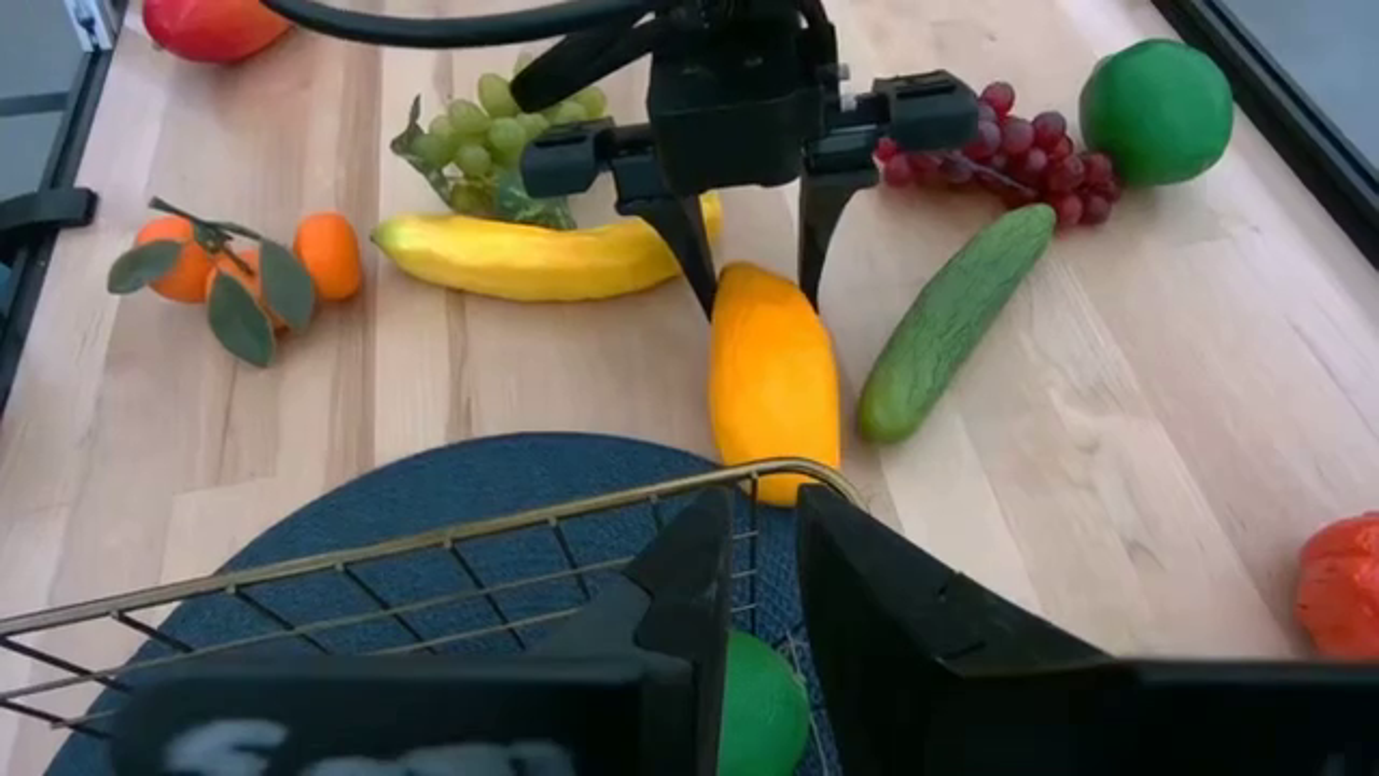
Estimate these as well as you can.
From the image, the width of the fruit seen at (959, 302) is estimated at 0.035 m.
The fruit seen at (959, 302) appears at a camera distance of 0.325 m.
